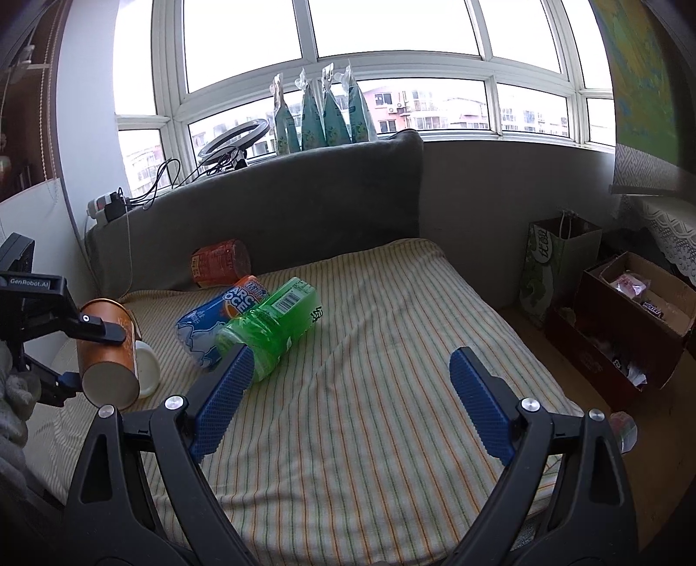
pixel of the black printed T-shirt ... not in frame
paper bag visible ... yes
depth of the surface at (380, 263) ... 41.4 centimetres
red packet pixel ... (220, 261)
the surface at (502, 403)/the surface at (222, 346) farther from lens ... the surface at (222, 346)
